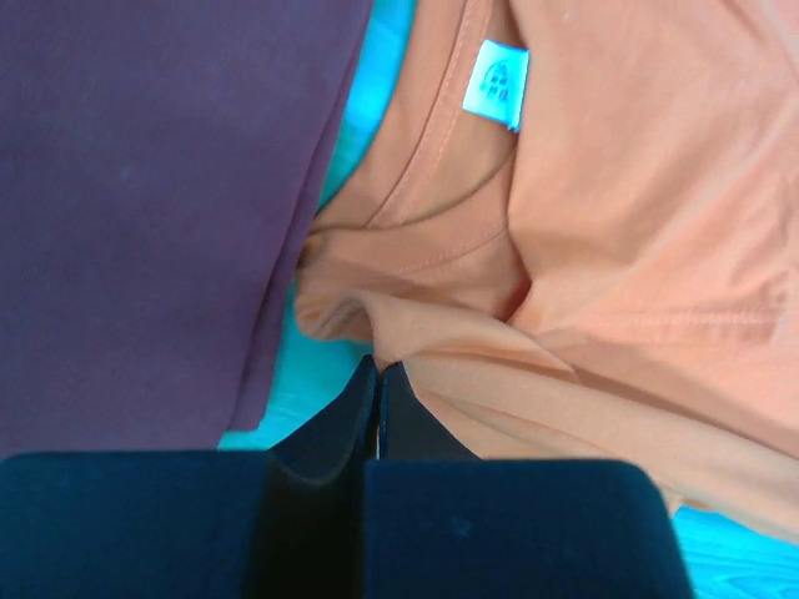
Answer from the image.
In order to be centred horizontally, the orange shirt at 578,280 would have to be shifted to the left.
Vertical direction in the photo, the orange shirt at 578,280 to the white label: up.
